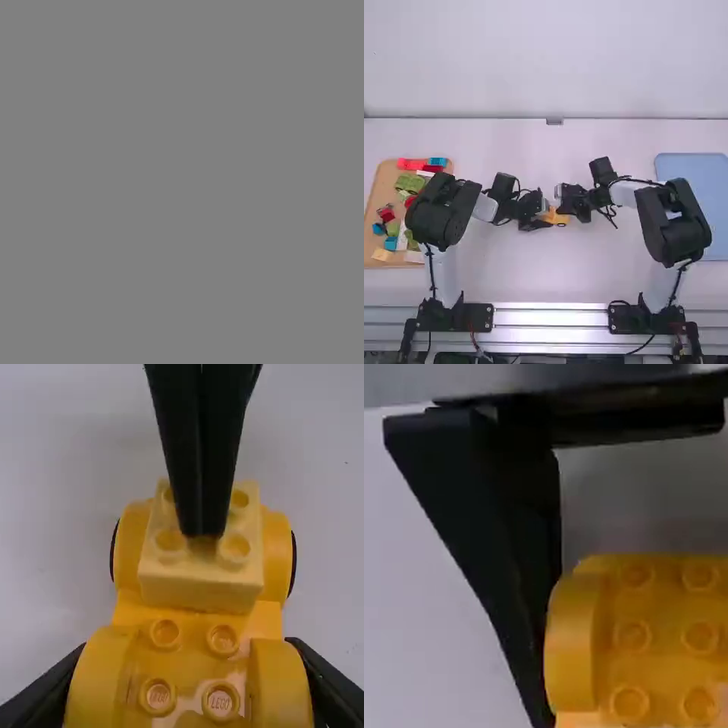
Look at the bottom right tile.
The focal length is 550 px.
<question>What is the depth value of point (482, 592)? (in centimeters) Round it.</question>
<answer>About 12 centimeters</answer>
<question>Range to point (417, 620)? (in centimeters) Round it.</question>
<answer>About 17 centimeters</answer>
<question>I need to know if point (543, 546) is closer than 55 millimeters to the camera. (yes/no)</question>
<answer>No</answer>
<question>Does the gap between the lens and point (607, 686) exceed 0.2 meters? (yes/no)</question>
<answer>No</answer>
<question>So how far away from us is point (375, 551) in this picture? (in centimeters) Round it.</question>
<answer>About 19 centimeters</answer>
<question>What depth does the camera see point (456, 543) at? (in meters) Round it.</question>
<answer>About 0.12 meters</answer>
